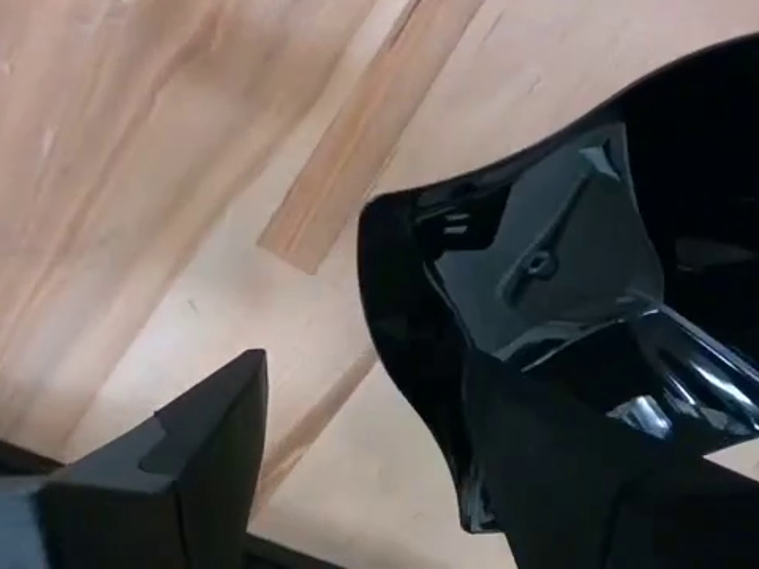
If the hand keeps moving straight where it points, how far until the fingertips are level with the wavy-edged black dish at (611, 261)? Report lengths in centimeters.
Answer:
Approximately 0.5 cm.
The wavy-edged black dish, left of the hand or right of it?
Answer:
Right.
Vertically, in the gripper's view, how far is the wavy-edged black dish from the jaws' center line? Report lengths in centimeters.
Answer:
Up 2.5 cm.
